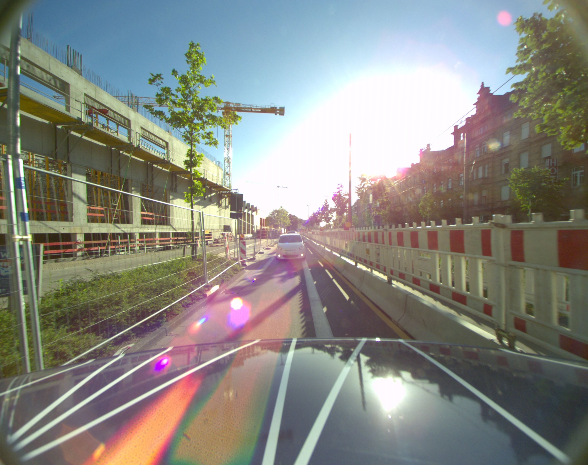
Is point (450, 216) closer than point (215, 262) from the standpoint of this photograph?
No

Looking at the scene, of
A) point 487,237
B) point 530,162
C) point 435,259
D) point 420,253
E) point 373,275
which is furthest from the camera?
point 487,237

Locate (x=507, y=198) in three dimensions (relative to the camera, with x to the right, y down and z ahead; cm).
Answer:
(2981, -506, 2895)

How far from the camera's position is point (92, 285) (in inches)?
243

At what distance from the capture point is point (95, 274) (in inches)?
309

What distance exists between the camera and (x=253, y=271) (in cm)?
929

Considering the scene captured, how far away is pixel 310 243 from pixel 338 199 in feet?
18.8

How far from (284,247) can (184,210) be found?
1659 centimetres

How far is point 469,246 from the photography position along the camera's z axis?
1771cm

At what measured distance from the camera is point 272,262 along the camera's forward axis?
11.7 meters

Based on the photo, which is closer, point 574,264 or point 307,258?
point 574,264

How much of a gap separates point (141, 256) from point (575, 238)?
136 feet

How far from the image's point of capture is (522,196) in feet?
42.6

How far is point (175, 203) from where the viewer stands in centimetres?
2135

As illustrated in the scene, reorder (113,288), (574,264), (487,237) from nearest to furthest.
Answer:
(574,264), (113,288), (487,237)

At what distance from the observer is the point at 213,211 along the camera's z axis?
2911cm

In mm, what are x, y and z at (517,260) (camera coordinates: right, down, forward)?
(1769, 200, 1644)

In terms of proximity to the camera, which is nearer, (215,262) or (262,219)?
(215,262)

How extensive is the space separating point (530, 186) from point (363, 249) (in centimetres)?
1526

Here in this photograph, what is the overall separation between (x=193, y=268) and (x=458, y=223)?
43647 mm

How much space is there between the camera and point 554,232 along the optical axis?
25.9 metres

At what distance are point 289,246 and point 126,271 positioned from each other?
7.27 metres

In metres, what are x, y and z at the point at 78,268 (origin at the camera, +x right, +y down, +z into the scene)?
(-9.91, 1.55, 9.46)
